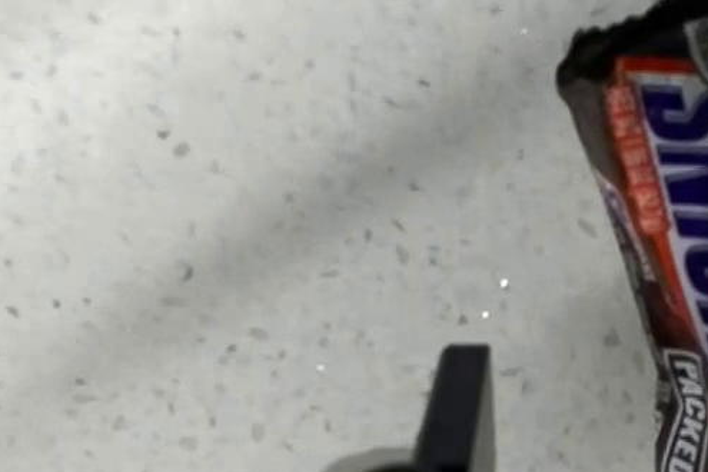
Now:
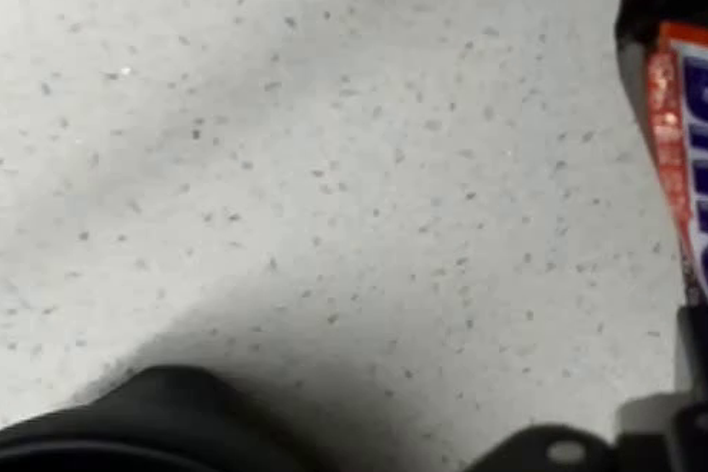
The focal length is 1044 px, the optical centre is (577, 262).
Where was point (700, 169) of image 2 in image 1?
moved
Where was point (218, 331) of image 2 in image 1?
out of view
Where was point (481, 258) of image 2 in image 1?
out of view
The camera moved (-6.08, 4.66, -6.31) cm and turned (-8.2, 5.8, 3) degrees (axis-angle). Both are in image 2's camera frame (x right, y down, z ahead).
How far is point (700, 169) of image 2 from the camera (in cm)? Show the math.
Match in image 1: it moved, so can't triangulate
Estimated depth ≈ 14.8 cm
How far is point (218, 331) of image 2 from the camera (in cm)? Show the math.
Match in image 1: out of view, so can't triangulate
Estimated depth ≈ 28.7 cm
